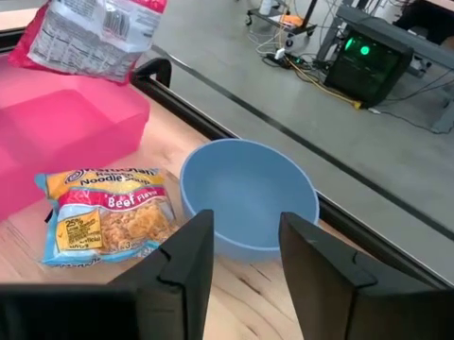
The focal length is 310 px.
In the picture, is the packet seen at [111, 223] further left or further right than the pink bin seen at [14, 123]? -> right
relative to the pink bin seen at [14, 123], is the packet down or up in the photo -> down
Which way must the blue bowl seen at [241, 180] move to reach the pink bin seen at [14, 123], left or right? -> left
vertically in the picture, does the pink bin seen at [14, 123] go down or up to reach the blue bowl seen at [241, 180]? -> down
Is the packet small enough across to fit between gripper fingers set to 80 mm? -> no
